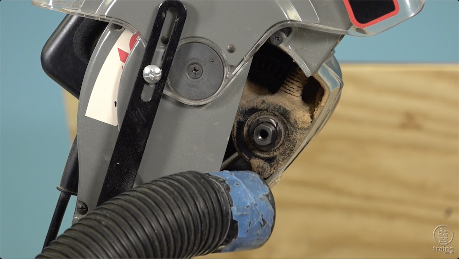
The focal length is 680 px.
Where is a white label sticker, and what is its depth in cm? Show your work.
Position in the image: (109, 81)
Endpoints: (97, 119), (126, 29)
Span in pixels = √((126 - 97)² + (119 - 29)²) = 95 px
True span ≈ 7.9 cm
Depth = focal length · true span / span in pixels = 680 · 7.9 / 95 = 56.5 cm
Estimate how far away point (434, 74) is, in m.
0.833
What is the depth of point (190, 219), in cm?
51.8
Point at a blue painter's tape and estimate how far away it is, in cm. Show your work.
Position in the image: (249, 209)
Endpoints: (244, 171), (255, 248)
Span in pixels = √((255 - 244)² + (248 - 171)²) = 78 px
True span ≈ 6.2 cm
Depth = focal length · true span / span in pixels = 680 · 6.2 / 78 = 54.1 cm
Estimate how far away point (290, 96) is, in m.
0.599
